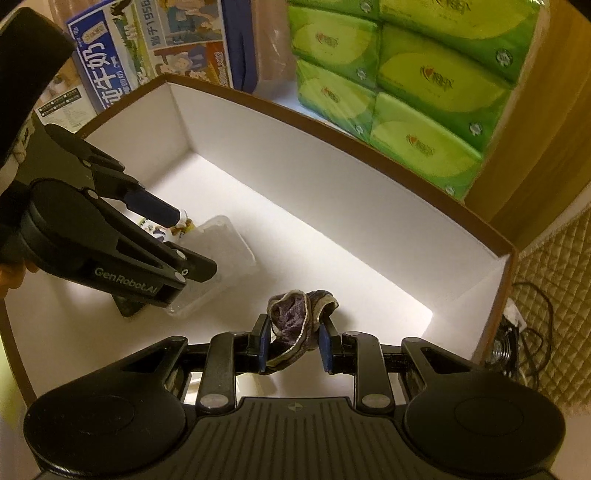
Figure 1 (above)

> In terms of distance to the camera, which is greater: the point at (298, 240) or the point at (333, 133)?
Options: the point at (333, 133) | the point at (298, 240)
the point at (298, 240)
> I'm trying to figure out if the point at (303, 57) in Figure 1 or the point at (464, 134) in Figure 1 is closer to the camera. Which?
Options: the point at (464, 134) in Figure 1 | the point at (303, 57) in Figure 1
the point at (464, 134) in Figure 1
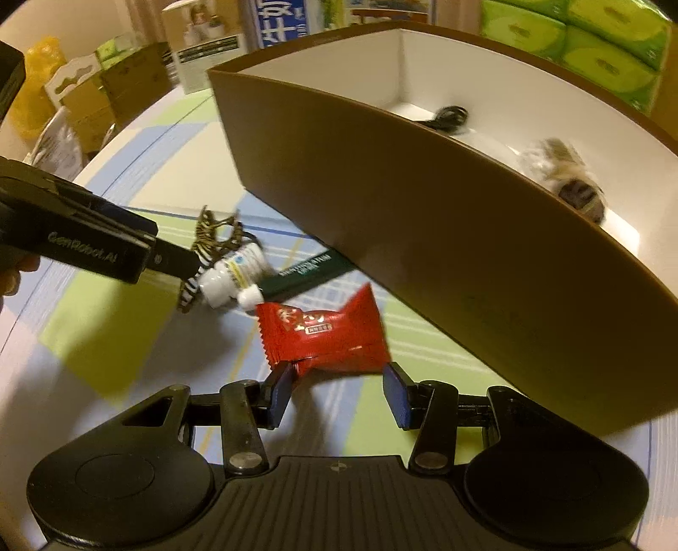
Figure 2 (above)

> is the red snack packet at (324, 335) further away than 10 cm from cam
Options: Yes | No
Yes
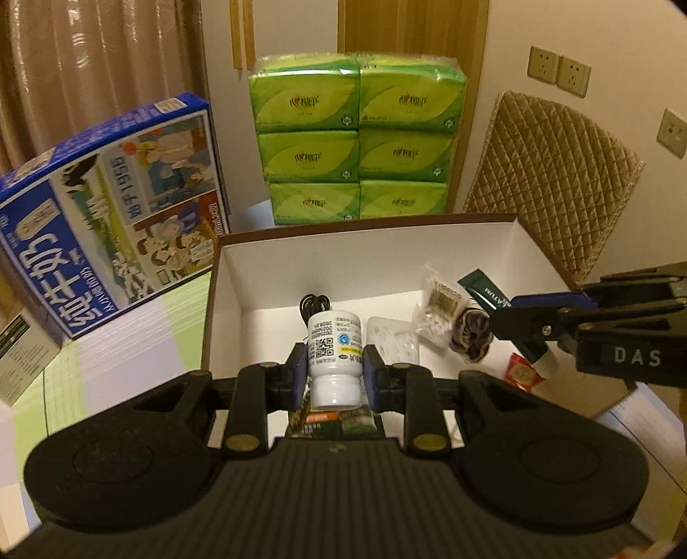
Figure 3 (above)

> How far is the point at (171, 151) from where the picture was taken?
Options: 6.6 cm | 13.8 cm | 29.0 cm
29.0 cm
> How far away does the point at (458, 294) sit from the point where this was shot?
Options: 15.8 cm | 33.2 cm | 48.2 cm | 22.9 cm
33.2 cm
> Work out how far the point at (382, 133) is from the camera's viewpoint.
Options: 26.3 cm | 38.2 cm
38.2 cm
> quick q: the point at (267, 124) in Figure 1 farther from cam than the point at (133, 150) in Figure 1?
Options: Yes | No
No
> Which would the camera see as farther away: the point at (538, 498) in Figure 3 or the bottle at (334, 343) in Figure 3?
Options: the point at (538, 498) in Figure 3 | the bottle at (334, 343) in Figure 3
the bottle at (334, 343) in Figure 3
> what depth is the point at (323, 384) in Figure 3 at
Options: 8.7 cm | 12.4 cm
12.4 cm
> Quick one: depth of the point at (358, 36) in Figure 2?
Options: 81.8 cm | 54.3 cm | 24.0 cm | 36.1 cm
24.0 cm
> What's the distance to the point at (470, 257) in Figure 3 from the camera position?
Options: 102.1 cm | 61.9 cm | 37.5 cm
37.5 cm
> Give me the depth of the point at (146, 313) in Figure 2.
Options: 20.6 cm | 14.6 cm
20.6 cm
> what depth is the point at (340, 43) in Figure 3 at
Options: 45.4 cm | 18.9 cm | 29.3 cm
45.4 cm
